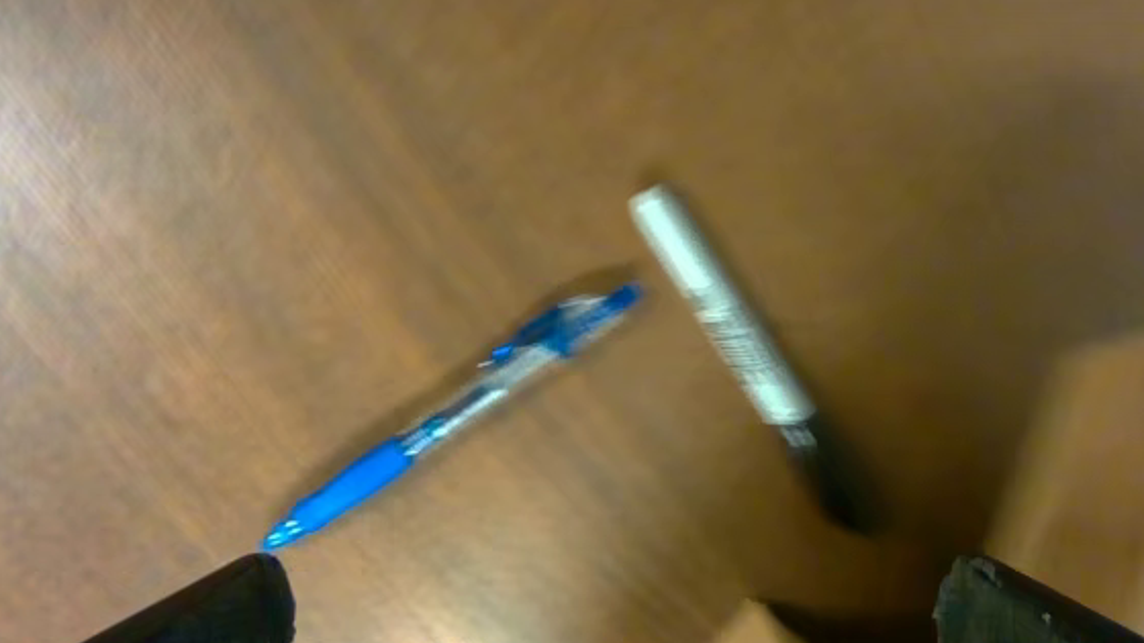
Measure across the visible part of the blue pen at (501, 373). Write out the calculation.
True size ≈ 14.4 cm
Edges: (266, 537), (630, 284)
Apparent size = sqrt((630 - 266)^2 + (537 - 284)^2) = 443 px
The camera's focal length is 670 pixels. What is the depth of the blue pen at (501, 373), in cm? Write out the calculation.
Distance from the camera = focal length * true size / apparent size = 670 * 14.4 / 443 = 21.8 cm
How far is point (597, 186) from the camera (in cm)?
21.2
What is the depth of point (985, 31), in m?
0.218
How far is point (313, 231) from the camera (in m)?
0.205
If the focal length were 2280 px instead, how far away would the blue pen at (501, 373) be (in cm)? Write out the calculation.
Distance from the camera = focal length * true size / apparent size = 2280 * 14.4 / 443 = 74.1 cm
